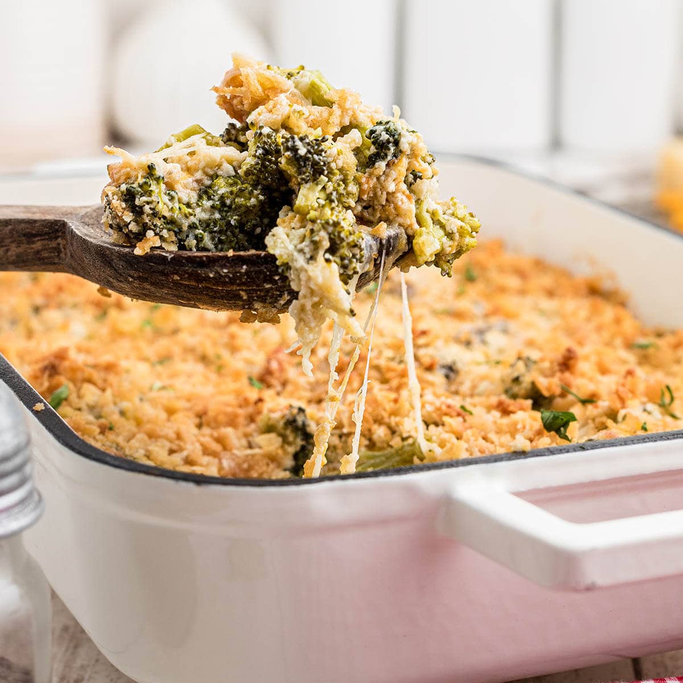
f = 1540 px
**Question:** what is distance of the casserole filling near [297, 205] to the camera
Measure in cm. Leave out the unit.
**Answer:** 35

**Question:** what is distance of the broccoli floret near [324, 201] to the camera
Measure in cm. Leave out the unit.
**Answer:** 35

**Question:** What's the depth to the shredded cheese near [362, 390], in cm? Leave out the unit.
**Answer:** 38

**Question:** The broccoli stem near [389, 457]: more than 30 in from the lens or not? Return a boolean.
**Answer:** False

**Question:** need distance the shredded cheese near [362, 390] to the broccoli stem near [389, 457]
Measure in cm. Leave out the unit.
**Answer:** 3

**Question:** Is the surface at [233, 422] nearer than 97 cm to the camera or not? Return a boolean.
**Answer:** True

